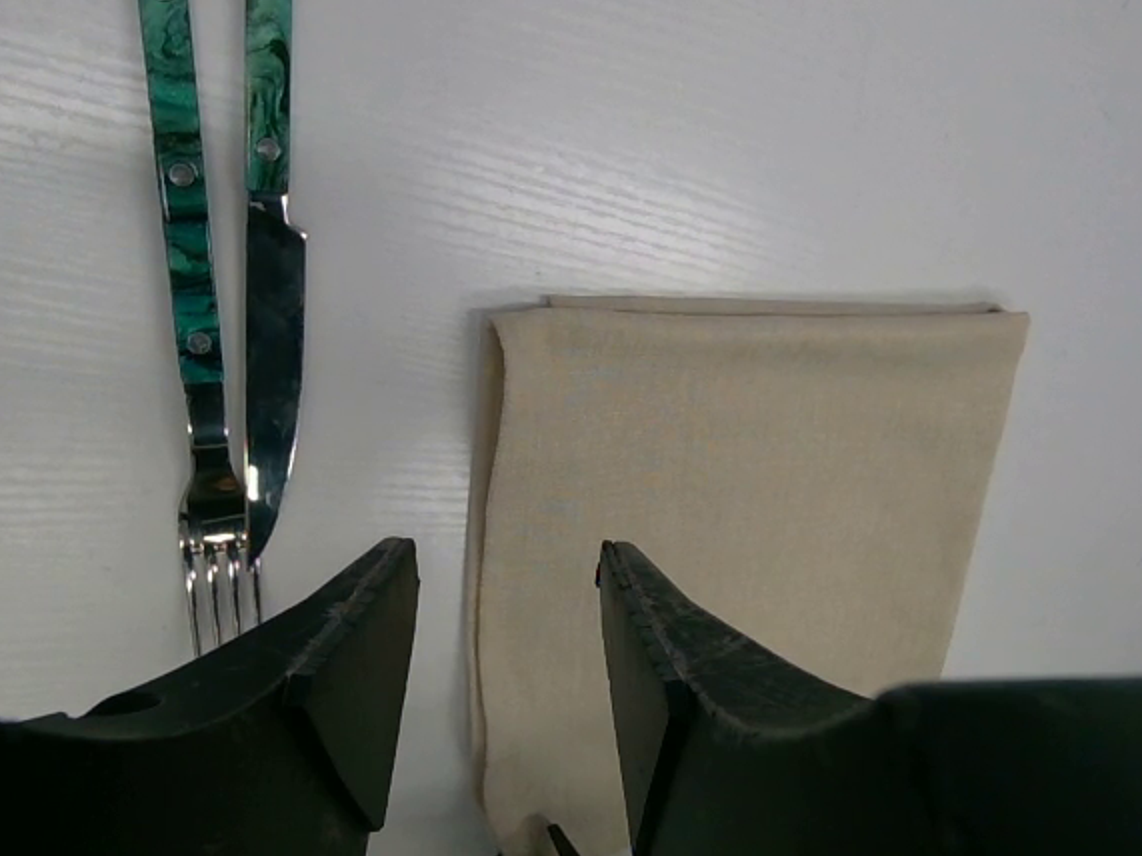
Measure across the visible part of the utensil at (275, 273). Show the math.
Physical size ≈ 1.7 cm
Opposite edges: (247, 273), (305, 273)
Apparent size = 305 - 247 = 58 px
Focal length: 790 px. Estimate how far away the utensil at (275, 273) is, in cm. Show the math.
Depth = focal length × physical size / apparent size = 790 × 1.7 / 58 = 23.2 cm
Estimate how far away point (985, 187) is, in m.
0.33
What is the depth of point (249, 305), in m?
0.24
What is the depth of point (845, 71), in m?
0.29
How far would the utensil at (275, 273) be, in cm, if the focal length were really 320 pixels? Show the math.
Depth = focal length × physical size / apparent size = 320 × 1.7 / 58 = 9.4 cm
